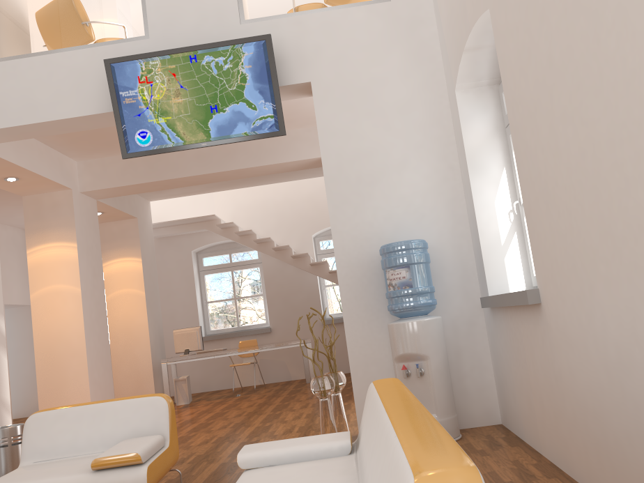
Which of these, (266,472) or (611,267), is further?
(266,472)

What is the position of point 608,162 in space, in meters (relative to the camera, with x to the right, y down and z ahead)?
(1.05, -0.29, 2.25)

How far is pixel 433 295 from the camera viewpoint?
464 centimetres

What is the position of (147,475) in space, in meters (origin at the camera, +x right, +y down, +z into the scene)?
(-0.92, 1.23, 3.25)

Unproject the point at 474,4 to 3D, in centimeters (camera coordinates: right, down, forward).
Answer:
(95, -148, 388)

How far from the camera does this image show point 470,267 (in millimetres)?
4975

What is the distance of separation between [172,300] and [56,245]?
4.20 meters

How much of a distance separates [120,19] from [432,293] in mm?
3586

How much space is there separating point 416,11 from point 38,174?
440 centimetres

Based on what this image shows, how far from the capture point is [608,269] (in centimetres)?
238

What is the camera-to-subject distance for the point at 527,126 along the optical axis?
3.13m

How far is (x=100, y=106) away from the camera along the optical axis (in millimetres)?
5341

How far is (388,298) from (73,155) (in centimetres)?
482

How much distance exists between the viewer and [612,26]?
2072 millimetres

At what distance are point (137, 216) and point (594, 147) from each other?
8482mm

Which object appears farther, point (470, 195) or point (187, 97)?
point (187, 97)

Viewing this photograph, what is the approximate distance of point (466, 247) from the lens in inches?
197

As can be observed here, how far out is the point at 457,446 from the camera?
1.39 meters

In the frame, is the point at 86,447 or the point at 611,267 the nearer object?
the point at 611,267

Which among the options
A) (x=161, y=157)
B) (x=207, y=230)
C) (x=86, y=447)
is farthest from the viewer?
(x=207, y=230)

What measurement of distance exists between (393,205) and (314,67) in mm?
1360

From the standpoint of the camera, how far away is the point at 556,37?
102 inches

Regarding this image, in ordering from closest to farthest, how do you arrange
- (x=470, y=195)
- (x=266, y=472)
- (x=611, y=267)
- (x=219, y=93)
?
(x=611, y=267), (x=266, y=472), (x=470, y=195), (x=219, y=93)
